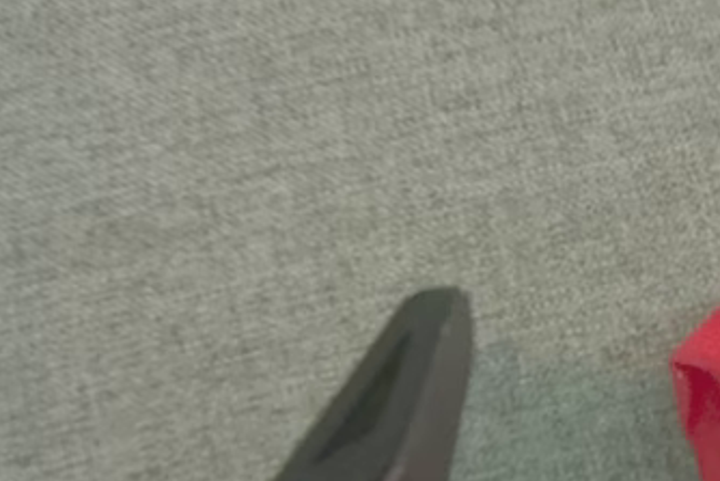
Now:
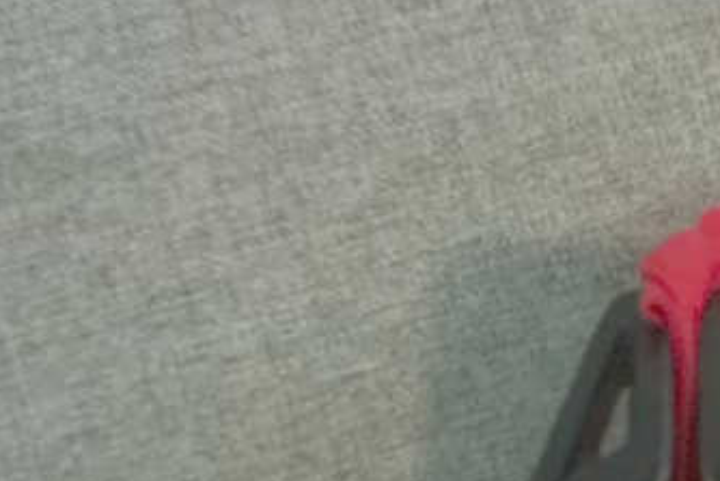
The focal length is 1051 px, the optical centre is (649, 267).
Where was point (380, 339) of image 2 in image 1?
hidden
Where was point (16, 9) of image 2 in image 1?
[115, 102]
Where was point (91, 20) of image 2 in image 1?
[178, 113]
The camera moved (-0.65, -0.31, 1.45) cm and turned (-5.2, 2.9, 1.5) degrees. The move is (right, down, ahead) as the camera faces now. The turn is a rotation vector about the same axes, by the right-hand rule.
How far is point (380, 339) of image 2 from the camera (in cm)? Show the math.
Match in image 1: hidden, so can't triangulate
Depth ≈ 12.6 cm
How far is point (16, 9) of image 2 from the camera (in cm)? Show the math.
Match in image 1: (115, 102)
Lens distortion: too large to triangulate
Depth ≈ 12.6 cm
